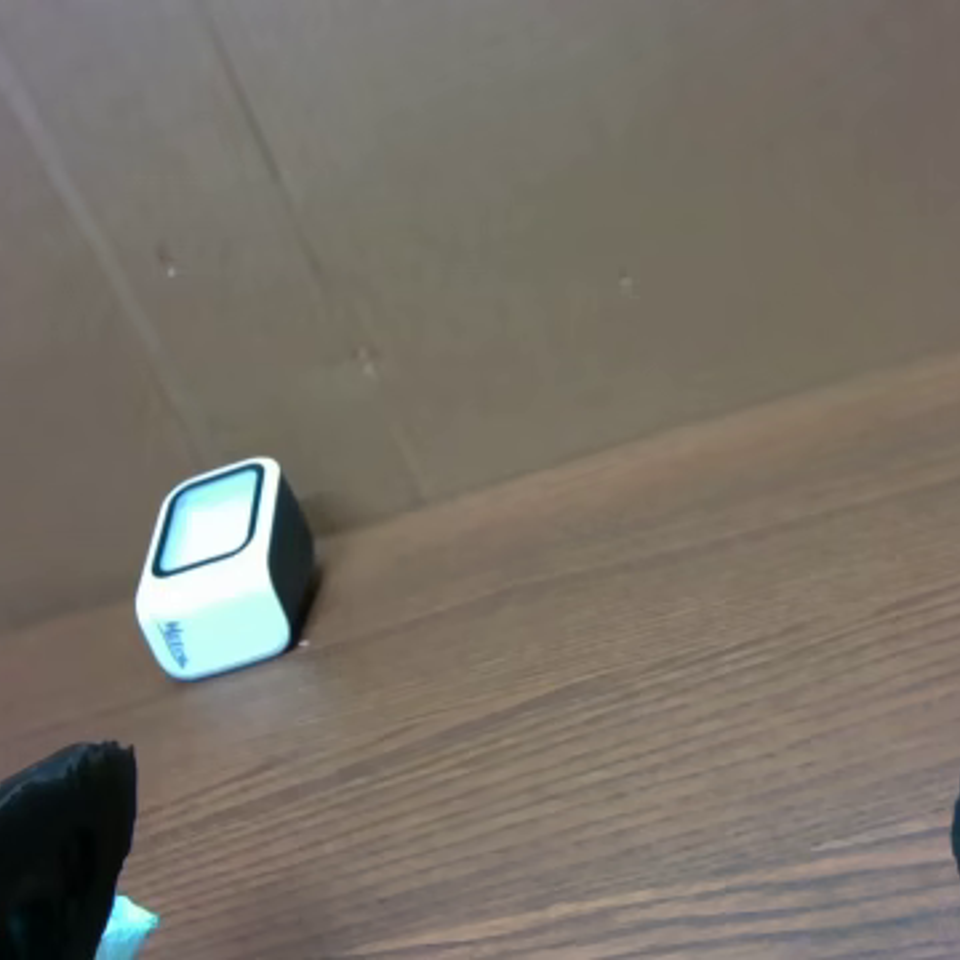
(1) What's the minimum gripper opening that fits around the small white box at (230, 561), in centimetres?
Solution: ~11.2 cm
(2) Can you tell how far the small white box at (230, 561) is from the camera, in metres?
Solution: ~0.517 m
